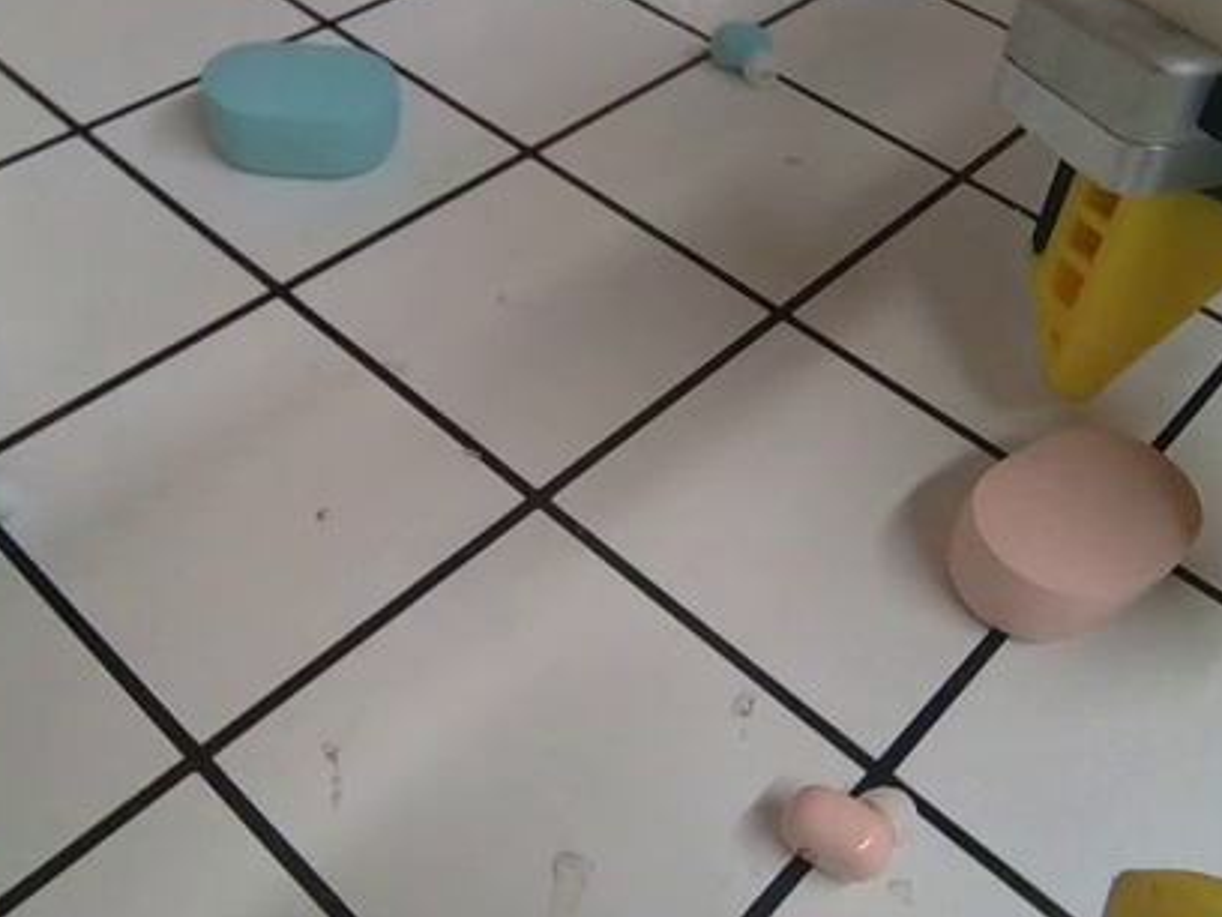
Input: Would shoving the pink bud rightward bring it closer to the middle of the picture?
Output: no
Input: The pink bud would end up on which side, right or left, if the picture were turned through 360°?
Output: right
